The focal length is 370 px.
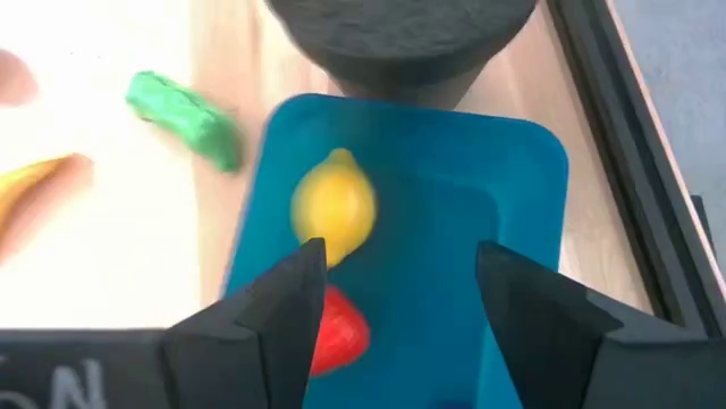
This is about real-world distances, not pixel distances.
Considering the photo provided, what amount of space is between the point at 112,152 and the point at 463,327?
256 mm

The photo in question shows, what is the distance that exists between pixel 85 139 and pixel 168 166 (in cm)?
7.0

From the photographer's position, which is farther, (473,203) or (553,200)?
(473,203)

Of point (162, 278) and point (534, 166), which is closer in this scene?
point (534, 166)

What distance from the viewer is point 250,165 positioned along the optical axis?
239mm

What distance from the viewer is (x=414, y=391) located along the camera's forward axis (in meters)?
0.197

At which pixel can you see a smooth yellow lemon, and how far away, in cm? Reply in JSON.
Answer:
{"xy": [332, 209], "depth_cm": 18.0}

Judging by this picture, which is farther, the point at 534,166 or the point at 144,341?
the point at 534,166

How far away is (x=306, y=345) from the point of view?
0.294 ft

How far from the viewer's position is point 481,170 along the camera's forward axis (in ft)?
0.664

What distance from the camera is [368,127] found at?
7.10 inches

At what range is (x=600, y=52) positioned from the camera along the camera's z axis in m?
0.211

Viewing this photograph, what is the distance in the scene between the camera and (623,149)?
0.196 metres

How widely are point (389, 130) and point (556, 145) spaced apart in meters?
0.074

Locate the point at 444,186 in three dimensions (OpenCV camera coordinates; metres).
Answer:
(0.049, -0.010, 0.218)

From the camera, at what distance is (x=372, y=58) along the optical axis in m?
0.132

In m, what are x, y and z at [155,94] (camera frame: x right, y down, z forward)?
(-0.127, -0.067, 0.225)

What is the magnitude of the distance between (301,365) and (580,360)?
0.058 meters
